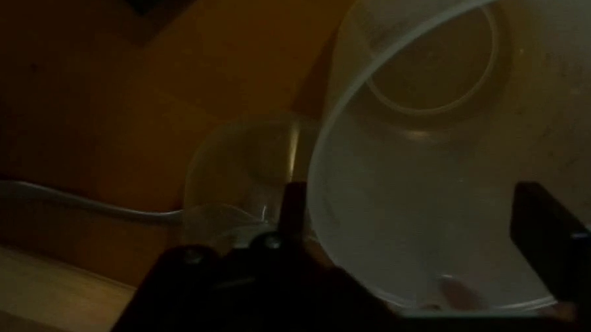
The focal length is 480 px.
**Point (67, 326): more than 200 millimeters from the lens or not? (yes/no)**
yes

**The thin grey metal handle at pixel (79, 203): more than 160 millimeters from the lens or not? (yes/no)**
yes

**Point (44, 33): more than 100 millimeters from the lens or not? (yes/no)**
yes

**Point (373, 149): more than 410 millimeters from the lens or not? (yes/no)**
no

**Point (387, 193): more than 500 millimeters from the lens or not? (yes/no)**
no

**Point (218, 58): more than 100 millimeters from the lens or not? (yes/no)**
yes

